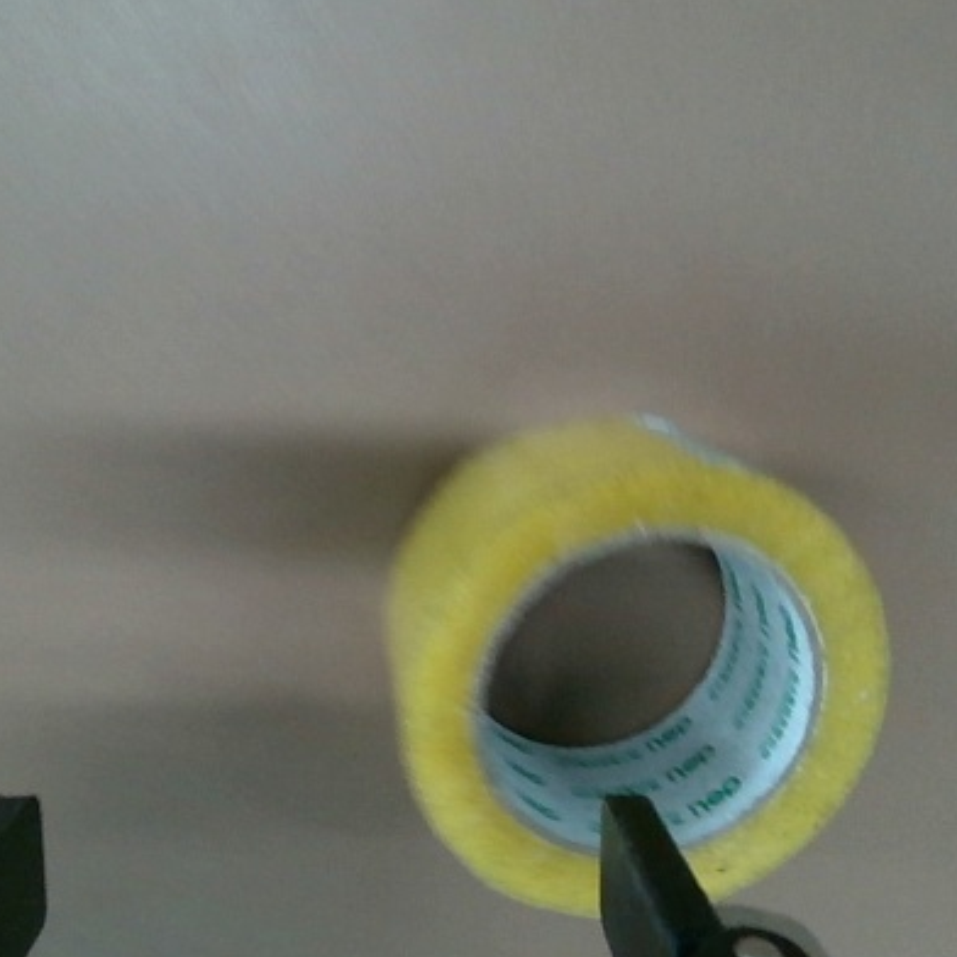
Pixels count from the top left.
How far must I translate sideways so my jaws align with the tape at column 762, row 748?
Right: 9.5cm
